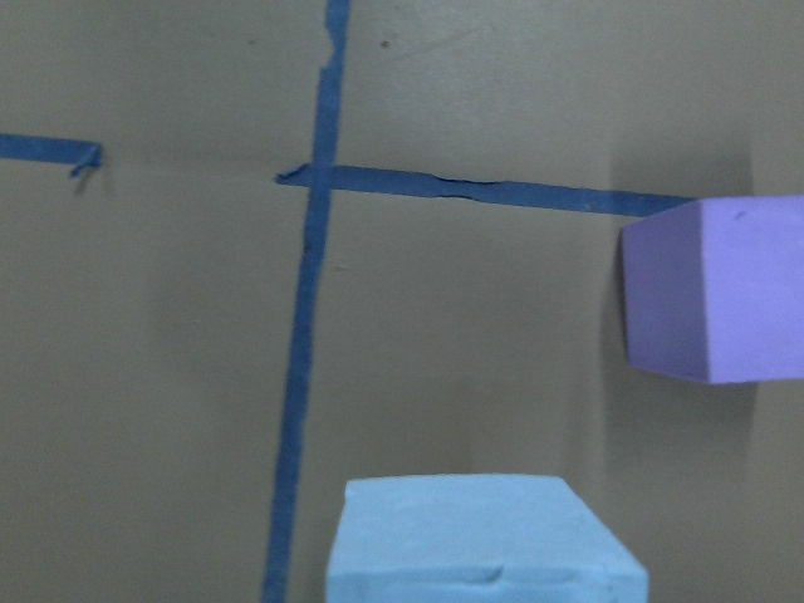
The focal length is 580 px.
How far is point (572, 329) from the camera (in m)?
0.243
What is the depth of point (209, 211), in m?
0.234
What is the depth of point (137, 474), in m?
0.230
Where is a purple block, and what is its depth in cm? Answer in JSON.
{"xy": [712, 264], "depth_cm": 18.6}
